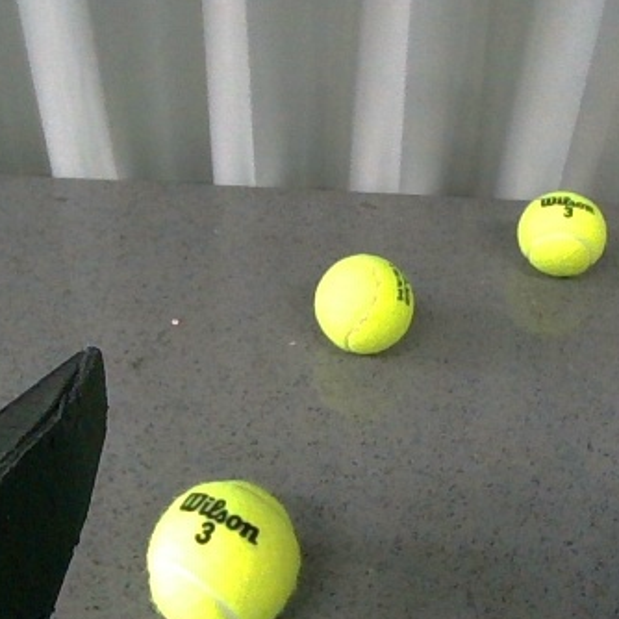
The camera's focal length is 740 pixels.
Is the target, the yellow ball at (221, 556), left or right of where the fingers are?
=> left
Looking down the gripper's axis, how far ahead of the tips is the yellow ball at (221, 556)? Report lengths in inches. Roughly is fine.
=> 5
